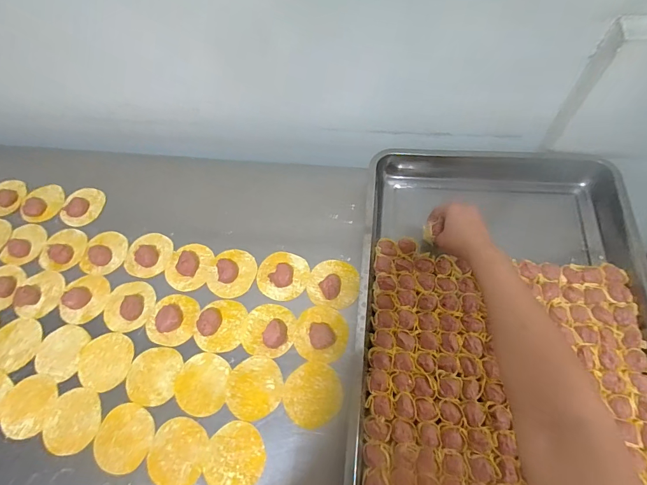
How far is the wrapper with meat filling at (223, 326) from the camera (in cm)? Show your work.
Endpoints: (195, 326), (243, 326)
True size ≈ 7.3 cm
Size in pixels = 243 − 195 = 48 px
Focal length ≈ 370 px
Depth = focal length × true size / size in pixels = 370 × 7.3 / 48 = 56.3 cm
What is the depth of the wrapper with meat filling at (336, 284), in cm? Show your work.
Endpoints: (306, 285), (359, 285)
True size ≈ 8.2 cm
Size in pixels = 359 − 306 = 53 px
Depth = focal length × true size / size in pixels = 370 × 8.2 / 53 = 57.2 cm
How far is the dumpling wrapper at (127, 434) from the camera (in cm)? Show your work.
Endpoints: (139, 405), (109, 473)
True size ≈ 10.3 cm
Size in pixels = √((139 − 109)² + (473 − 405)²) = 74 px
Depth = focal length × true size / size in pixels = 370 × 10.3 / 74 = 51.5 cm
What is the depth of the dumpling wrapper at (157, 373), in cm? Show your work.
Endpoints: (154, 347), (154, 406)
True size ≈ 8.7 cm
Size in pixels = 406 − 347 = 59 px
Depth = focal length × true size / size in pixels = 370 × 8.7 / 59 = 54.6 cm
